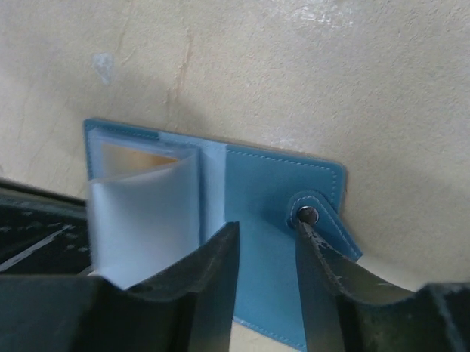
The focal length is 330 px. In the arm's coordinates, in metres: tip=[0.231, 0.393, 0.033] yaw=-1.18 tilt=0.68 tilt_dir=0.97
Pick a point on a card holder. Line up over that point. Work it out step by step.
Card holder: at (254, 183)
Where the gripper would land: (282, 218)
Offset right in the picture ≈ -0.015 m
Offset up in the picture ≈ 0.017 m
Picture right, in the arm's axes = (cos(yaw), sin(yaw)) = (cos(-1.18), sin(-1.18)) = (0.381, -0.925)
Picture up, in the arm's axes = (-sin(yaw), cos(yaw)) = (0.925, 0.381)
Move = offset right × picture right + offset up × picture up = -0.015 × (0.381, -0.925) + 0.017 × (0.925, 0.381) = (0.010, 0.020) m
Target = tip + move = (0.231, 0.393) + (0.010, 0.020) = (0.241, 0.413) m
Distance to move = √(0.010² + 0.020²) = 0.022 m
Lined up before the move (within 0.02 m)? 0.022 ≥ 0.02, so no
